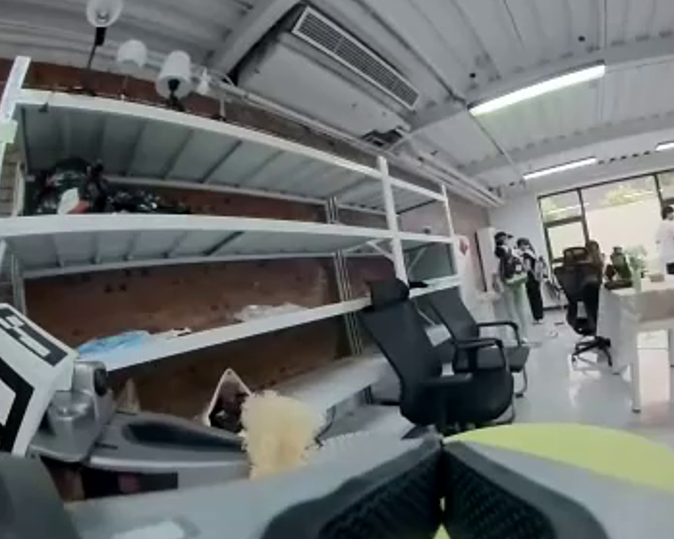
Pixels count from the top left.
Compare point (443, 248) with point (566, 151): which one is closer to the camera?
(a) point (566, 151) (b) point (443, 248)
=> b
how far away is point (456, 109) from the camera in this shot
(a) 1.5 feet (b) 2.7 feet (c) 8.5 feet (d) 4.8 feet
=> c
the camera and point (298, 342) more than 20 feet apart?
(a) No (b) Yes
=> a
